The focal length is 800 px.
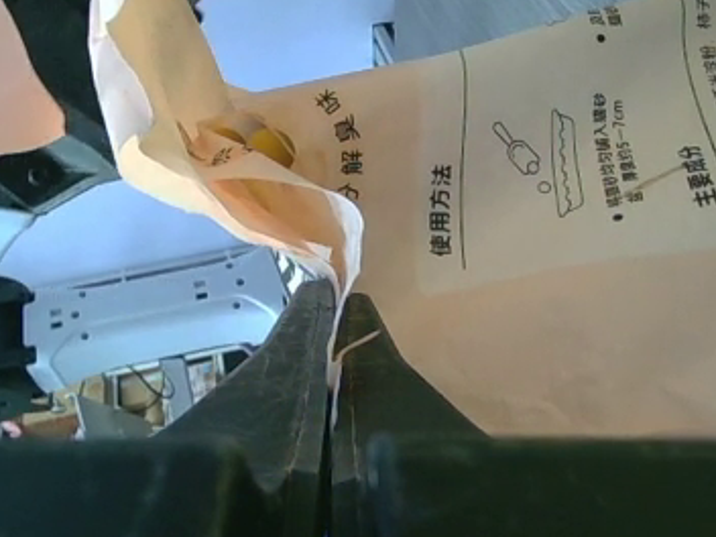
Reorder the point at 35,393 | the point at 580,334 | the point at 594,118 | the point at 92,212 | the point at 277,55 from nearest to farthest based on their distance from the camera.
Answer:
the point at 580,334 → the point at 594,118 → the point at 35,393 → the point at 277,55 → the point at 92,212

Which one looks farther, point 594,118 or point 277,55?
point 277,55

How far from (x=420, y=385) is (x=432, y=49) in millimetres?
580

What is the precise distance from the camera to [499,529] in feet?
0.11

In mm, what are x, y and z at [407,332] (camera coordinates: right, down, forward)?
(10, 13, 170)

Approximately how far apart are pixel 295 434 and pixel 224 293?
511 millimetres

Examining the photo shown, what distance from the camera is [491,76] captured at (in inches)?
8.10

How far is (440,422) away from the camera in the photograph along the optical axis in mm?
85

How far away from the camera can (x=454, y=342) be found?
16.8cm

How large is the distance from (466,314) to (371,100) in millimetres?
64

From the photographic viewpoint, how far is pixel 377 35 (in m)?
0.82

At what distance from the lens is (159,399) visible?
98.5 cm

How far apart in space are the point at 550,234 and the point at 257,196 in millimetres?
70

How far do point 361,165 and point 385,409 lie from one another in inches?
4.35

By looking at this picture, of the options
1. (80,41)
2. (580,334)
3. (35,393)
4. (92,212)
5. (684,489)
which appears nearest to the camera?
(684,489)

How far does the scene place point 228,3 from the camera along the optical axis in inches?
30.19

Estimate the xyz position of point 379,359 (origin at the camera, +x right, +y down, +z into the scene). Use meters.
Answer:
(0.003, 0.011, 0.104)

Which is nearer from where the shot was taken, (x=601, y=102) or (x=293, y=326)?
(x=293, y=326)

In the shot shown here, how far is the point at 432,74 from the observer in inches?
8.15

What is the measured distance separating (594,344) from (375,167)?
65 millimetres

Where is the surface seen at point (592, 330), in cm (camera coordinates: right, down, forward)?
(4.8, 1.3, 16.6)

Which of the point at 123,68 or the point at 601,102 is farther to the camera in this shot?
the point at 601,102

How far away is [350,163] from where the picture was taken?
19.1 centimetres
